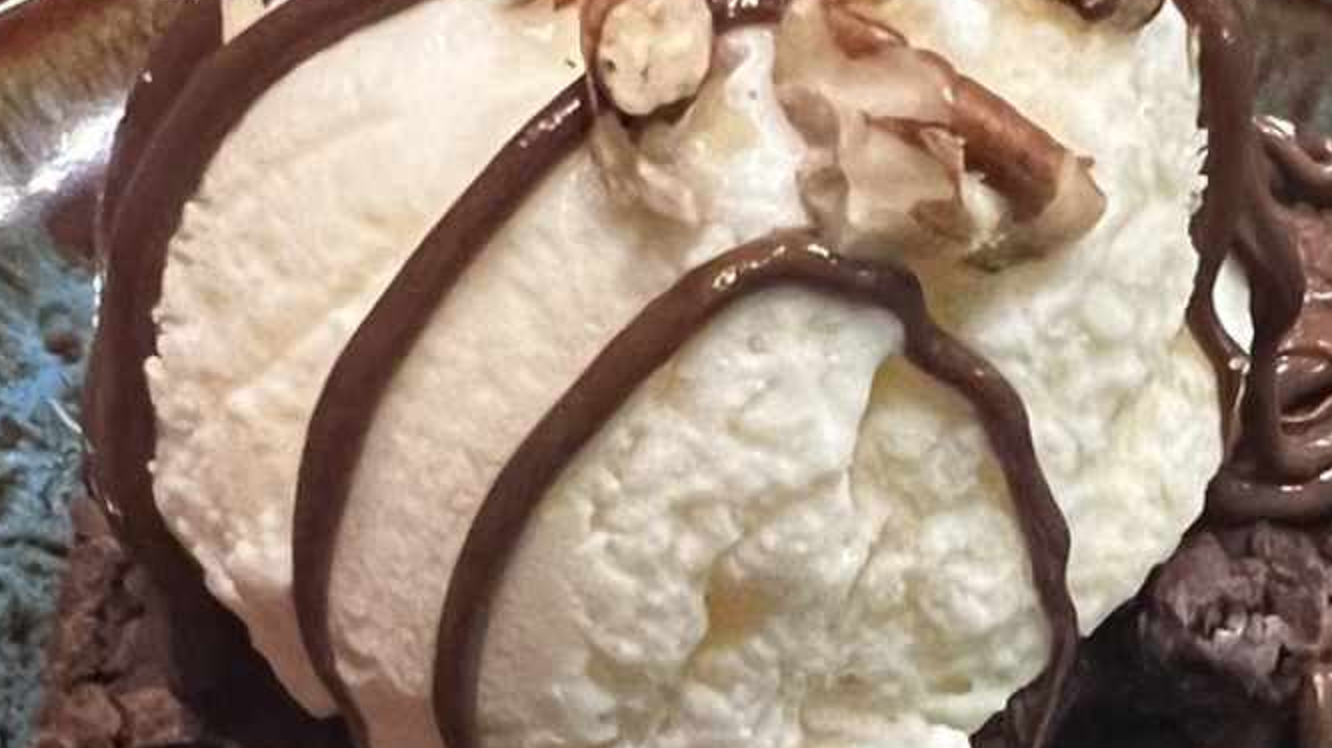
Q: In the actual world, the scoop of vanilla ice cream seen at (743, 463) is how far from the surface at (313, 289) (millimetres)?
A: 30 mm
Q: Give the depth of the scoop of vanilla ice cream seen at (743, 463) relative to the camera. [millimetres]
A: 197 mm
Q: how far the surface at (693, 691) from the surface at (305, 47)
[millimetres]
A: 47 mm
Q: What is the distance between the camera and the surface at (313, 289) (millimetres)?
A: 203 mm
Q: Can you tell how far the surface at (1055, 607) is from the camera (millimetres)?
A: 214 mm
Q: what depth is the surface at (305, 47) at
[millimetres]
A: 203 mm
